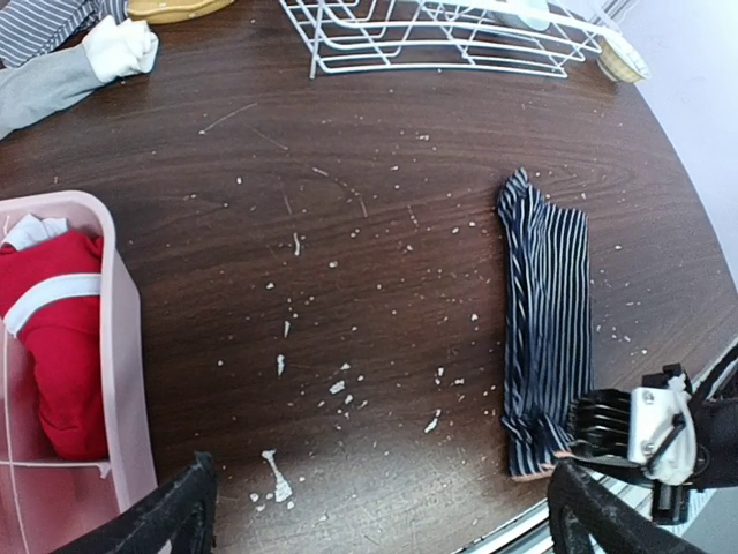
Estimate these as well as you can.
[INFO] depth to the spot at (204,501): 8.5 cm
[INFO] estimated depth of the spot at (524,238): 31.2 cm
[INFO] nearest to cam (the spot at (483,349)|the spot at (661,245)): the spot at (483,349)
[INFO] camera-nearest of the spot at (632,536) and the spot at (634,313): the spot at (632,536)
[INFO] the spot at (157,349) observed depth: 20.5 cm
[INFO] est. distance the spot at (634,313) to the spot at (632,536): 36.9 cm
